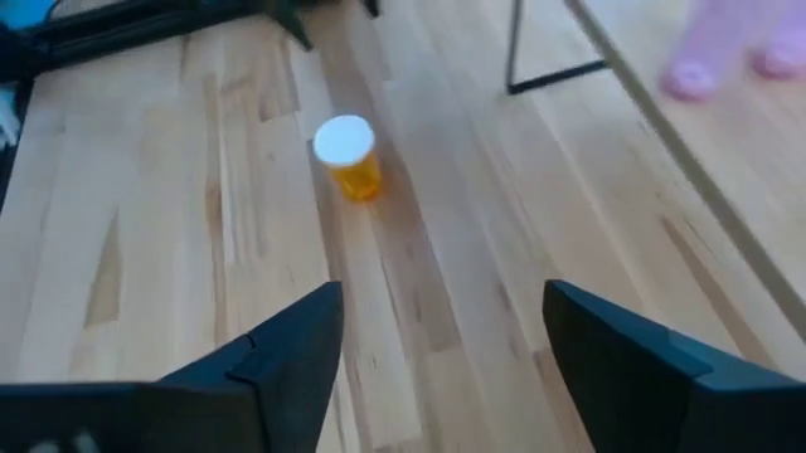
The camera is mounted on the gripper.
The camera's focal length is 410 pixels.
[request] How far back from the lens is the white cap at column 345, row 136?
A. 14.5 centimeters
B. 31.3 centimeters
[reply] B. 31.3 centimeters
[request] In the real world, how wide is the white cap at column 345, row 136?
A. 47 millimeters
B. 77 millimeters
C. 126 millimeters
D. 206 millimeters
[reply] A. 47 millimeters
